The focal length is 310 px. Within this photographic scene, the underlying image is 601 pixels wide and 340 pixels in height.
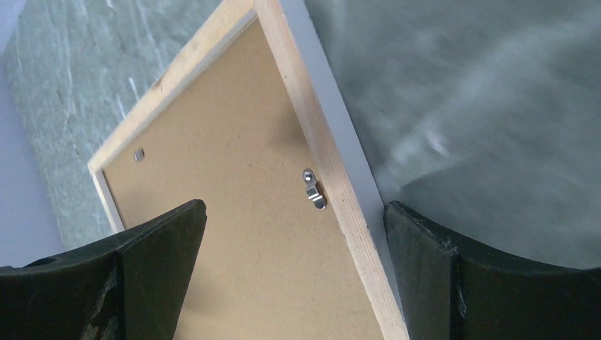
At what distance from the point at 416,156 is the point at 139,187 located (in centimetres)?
28.8

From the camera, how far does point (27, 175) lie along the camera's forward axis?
2.017 feet

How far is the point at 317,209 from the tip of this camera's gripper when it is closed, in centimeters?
2.7

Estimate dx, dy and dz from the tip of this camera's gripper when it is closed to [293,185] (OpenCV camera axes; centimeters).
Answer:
(-0.1, -0.9, 3.1)

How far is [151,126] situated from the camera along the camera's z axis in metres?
0.273

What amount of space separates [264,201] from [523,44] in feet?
0.504

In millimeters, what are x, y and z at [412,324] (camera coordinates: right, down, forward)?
(39, 56, 110)

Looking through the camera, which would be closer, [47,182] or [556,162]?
[556,162]

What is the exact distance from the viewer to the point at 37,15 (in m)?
0.398

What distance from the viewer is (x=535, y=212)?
0.379ft

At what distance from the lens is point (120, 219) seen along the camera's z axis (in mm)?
373

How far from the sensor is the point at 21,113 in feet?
1.902

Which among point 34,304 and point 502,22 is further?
point 502,22

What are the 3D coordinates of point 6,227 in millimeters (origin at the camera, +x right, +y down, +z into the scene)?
(-578, 114, 587)

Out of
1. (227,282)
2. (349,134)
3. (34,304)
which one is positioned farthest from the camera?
(227,282)

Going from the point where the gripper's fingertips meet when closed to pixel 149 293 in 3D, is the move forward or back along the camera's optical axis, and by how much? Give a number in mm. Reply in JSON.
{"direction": "back", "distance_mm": 52}

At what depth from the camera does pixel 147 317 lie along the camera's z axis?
0.096 m

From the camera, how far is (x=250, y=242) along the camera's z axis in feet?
0.718

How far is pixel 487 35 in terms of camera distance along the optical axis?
4.40 inches

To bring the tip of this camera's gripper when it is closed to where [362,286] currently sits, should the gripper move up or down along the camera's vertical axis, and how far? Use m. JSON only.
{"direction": "down", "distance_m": 0.045}

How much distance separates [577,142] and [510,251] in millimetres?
48

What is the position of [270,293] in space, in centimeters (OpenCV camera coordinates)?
(-2.5, 8.9, 21.8)

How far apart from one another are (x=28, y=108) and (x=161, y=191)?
0.457 metres

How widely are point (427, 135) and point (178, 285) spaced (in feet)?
0.394

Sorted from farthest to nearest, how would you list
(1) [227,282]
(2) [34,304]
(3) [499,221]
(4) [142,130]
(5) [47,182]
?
(5) [47,182]
(4) [142,130]
(1) [227,282]
(3) [499,221]
(2) [34,304]

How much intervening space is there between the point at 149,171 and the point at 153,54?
10.8cm

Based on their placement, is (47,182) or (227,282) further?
(47,182)
